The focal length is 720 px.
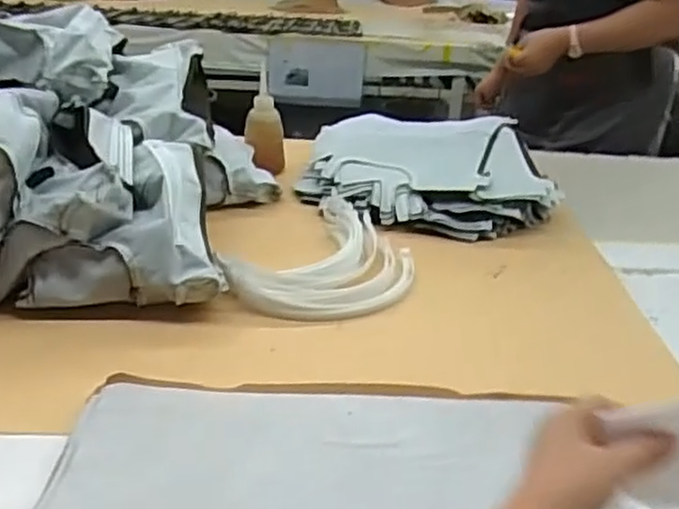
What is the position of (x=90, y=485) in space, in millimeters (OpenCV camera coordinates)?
(-187, 173, 545)

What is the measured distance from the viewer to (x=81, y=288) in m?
0.754

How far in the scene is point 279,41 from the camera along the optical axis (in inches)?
80.75

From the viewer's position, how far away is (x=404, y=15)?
2.512 meters

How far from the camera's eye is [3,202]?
74.0 centimetres

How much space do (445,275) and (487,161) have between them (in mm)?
242

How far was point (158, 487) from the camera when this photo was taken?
549mm

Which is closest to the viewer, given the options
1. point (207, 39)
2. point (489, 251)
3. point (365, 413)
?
point (365, 413)

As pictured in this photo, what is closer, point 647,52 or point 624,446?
point 624,446

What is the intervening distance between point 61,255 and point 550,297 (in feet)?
1.760

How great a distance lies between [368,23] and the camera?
2500mm

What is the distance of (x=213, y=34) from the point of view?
2026 mm

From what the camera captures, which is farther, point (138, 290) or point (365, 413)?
point (138, 290)

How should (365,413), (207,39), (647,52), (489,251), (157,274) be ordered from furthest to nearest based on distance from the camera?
(207,39) → (647,52) → (489,251) → (157,274) → (365,413)

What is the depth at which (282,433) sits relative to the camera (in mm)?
589

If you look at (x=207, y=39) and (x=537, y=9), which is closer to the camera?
(x=537, y=9)

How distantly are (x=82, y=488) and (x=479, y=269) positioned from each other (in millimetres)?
529

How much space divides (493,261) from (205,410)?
0.448m

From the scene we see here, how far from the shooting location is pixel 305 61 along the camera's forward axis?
2.073 metres

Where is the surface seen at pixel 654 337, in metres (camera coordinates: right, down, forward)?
(0.325, 0.086, 0.735)

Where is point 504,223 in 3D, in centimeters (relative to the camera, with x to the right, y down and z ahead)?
(22.4, -4.3, 97.1)

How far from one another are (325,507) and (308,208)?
57.8 cm

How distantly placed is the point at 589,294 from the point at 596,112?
2.186 feet
